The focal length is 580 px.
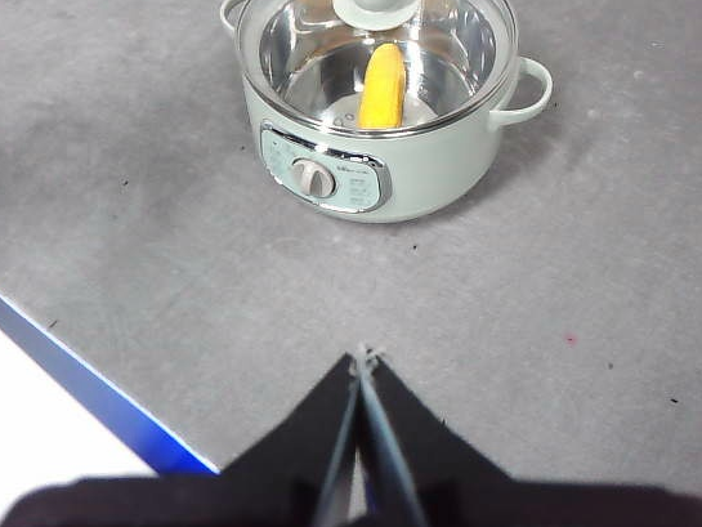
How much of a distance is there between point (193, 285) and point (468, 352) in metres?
0.251

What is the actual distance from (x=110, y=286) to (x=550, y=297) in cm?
39.5

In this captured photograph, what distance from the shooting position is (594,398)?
46.5cm

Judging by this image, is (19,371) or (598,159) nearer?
(19,371)

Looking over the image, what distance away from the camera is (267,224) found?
56.0 centimetres

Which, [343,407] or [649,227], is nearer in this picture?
[343,407]

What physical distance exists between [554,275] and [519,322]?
60 millimetres

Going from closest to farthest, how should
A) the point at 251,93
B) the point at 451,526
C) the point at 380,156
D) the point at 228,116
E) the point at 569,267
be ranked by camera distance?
the point at 451,526 < the point at 380,156 < the point at 251,93 < the point at 569,267 < the point at 228,116

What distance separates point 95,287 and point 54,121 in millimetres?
222

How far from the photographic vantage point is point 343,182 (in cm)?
47.4

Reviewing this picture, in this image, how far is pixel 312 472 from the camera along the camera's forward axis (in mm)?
80

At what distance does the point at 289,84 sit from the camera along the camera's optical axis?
56.9 cm

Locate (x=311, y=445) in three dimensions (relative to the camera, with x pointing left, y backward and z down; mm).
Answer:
(6, -88, 27)

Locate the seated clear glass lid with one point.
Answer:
(378, 41)

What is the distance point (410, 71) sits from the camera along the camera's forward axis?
0.581 metres

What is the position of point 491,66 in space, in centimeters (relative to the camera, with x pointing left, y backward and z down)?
(-11.9, -48.7, -16.7)

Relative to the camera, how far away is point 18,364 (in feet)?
1.646

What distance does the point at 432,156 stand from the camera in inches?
18.15
